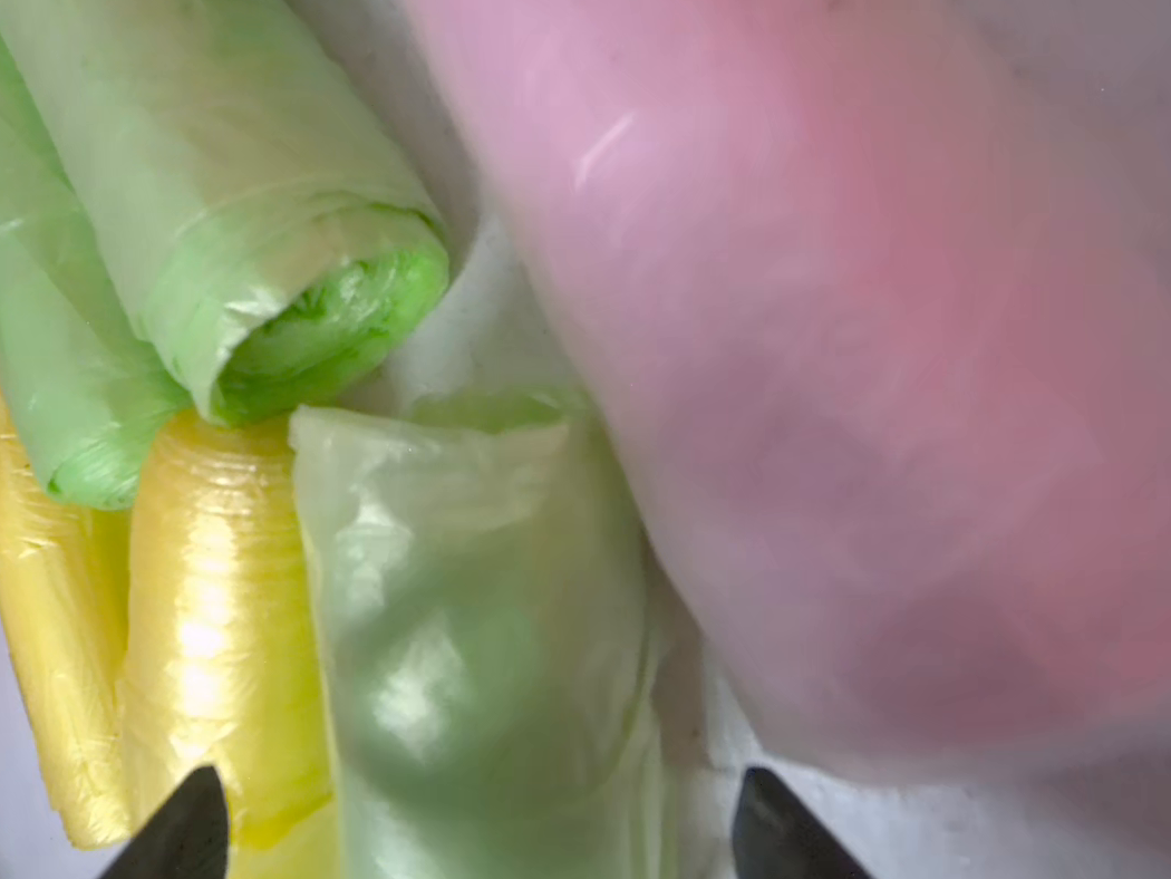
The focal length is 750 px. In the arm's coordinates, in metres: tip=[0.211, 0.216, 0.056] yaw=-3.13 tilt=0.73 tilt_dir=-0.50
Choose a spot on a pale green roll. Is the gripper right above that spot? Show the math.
Pale green roll: pixel (465, 514)
Where the gripper would land: (493, 800)
Error right in the picture ≈ -0.003 m
Error up in the picture ≈ 0.035 m
Picture right, in the arm's axes = (cos(yaw), sin(yaw)) = (cos(-3.13), sin(-3.13)) = (-1.000, -0.012)
Picture up, in the arm's axes = (-sin(yaw), cos(yaw)) = (0.012, -1.000)
Move = error right × picture right + error up × picture up = -0.003 × (-1.000, -0.012) + 0.035 × (0.012, -1.000) = (0.003, -0.035) m
Target = tip + move = (0.211, 0.216) + (0.003, -0.035) = (0.214, 0.181) m
Length of the move = √(0.003² + (-0.035)²) = 0.035 m
Lined up (within 0.02 m)? 0.035 ≥ 0.02, so no
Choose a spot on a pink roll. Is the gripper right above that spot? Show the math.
Pink roll: pixel (971, 398)
Where the gripper would land: (493, 800)
Error right in the picture ≈ 0.048 m
Error up in the picture ≈ 0.052 m
Picture right, in the arm's axes = (cos(yaw), sin(yaw)) = (cos(-3.13), sin(-3.13)) = (-1.000, -0.012)
Picture up, in the arm's axes = (-sin(yaw), cos(yaw)) = (0.012, -1.000)
Move = error right × picture right + error up × picture up = 0.048 × (-1.000, -0.012) + 0.052 × (0.012, -1.000) = (-0.047, -0.053) m
Target = tip + move = (0.211, 0.216) + (-0.047, -0.053) = (0.164, 0.163) m
Length of the move = √((-0.047)² + (-0.053)²) = 0.071 m
Lined up (within 0.02 m)? 0.071 ≥ 0.02, so no
